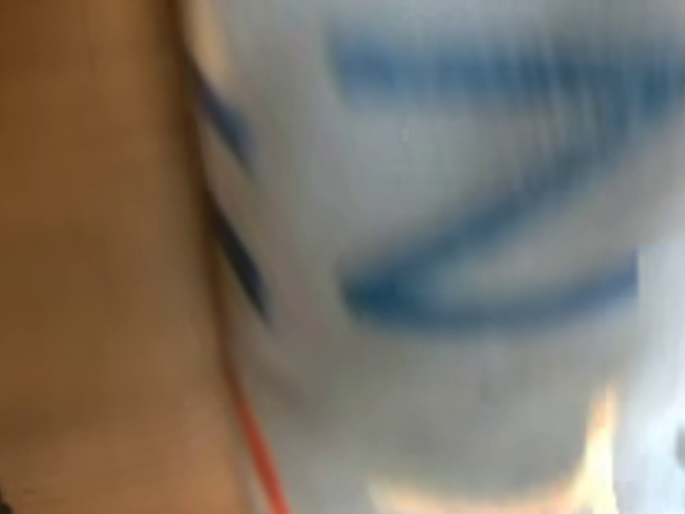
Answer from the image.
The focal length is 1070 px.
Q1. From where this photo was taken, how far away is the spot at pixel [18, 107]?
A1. 14.0 cm

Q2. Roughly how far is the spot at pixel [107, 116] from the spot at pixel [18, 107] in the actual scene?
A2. 1.1 cm

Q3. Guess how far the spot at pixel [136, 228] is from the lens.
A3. 15.4 cm

